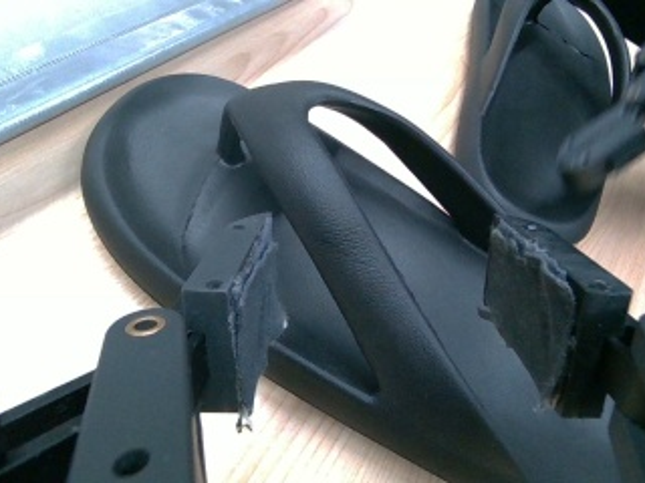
closer one? the surface at <567, 176> / the surface at <200, 353> surface at <200, 353>
The surface at <83, 337> — depth in millimeters? Digits only. 164
camera to the surface at <33, 339> distance pls
[millimeters] Digits only. 160
Which would the camera see as farther away: the surface at <224, 37> or the surface at <63, 198>? surface at <224, 37>
Tell me the distance from the viewpoint to the surface at <224, 29>. [millimeters] Digits only. 269
Determine the distance from the surface at <200, 353> to the surface at <224, 29>. [millimeters] Digits only. 249
